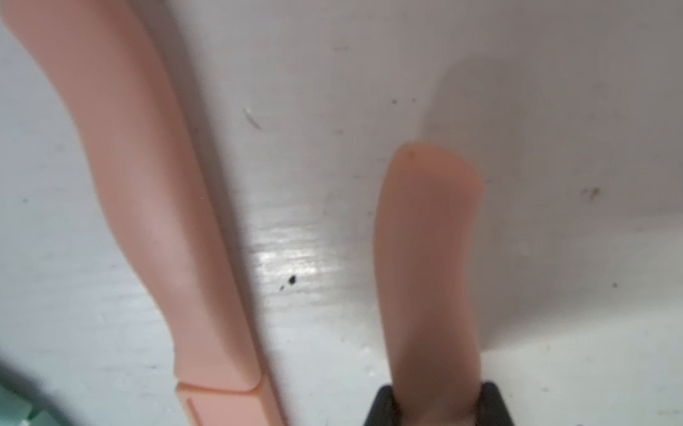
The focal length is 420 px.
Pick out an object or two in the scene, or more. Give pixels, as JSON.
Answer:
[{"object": "outermost pink knife", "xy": [430, 249]}]

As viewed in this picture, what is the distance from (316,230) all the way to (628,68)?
0.071 metres

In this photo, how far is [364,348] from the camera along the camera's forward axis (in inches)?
4.27

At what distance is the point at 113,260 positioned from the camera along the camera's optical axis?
0.104 metres

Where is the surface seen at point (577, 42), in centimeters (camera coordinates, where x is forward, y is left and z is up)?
(6.8, -4.4, 3.0)

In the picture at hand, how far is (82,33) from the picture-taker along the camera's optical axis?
7.3 centimetres

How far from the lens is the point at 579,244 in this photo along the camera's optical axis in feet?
0.285

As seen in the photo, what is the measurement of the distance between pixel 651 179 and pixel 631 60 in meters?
0.025

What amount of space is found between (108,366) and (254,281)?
0.044 meters

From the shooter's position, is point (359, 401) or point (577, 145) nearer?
point (577, 145)

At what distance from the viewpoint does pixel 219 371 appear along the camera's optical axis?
0.103m

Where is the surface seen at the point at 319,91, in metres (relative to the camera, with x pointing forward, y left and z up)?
(0.080, 0.004, 0.022)

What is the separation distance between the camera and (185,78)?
0.083 meters

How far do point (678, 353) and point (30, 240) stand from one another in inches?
6.03

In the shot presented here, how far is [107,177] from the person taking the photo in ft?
0.272

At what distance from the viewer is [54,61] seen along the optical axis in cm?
7.6

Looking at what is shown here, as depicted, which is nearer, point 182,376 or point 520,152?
point 520,152
